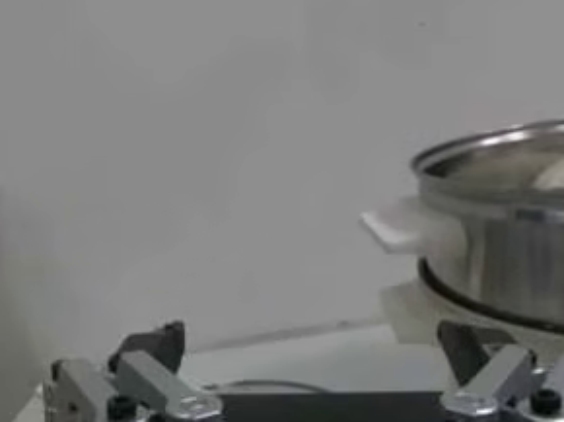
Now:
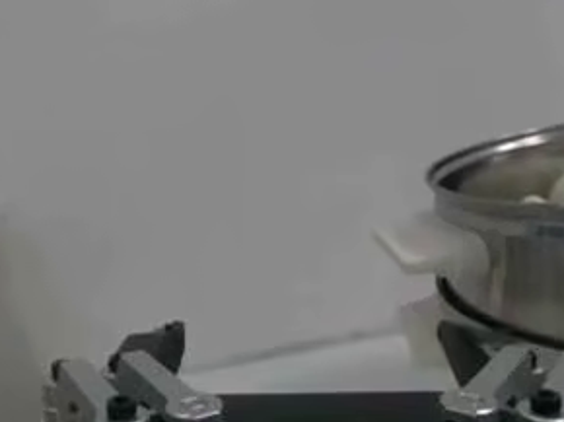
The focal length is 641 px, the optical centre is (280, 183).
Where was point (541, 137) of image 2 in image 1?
[525, 133]
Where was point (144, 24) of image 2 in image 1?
[145, 11]
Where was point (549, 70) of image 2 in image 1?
[540, 70]
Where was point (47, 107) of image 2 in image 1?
[47, 90]
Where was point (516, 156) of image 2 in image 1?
[500, 151]
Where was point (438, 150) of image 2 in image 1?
[429, 144]
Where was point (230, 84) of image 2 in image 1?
[227, 73]
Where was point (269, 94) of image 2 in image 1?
[265, 84]
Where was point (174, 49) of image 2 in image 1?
[173, 36]
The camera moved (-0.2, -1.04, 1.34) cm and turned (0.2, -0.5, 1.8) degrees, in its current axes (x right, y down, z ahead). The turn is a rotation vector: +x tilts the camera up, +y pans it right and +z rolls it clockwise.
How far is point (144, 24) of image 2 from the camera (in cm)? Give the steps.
Same point in image 1: (145, 11)
Lens distortion: small
With the camera's turn undone = (145, 11) rotated by (-0.2, 0.5, -1.8) degrees = (146, 18)
Parallax in y = 18 - 24 = -6 px, too small to triangulate
Depth ≈ 66.5 cm
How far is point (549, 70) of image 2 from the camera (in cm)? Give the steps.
Same point in image 1: (540, 70)
Lens distortion: small
With the camera's turn undone = (540, 70) rotated by (-0.2, 0.5, -1.8) degrees = (543, 64)
Parallax in x = 543 - 549 = -6 px, too small to triangulate
Depth ≈ 67.0 cm
